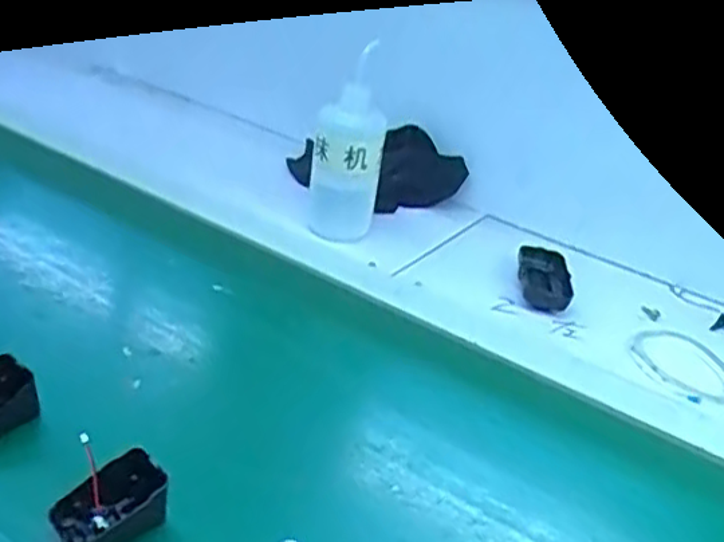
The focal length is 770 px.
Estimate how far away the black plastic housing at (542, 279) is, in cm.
85.8
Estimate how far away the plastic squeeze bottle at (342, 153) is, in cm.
88.9
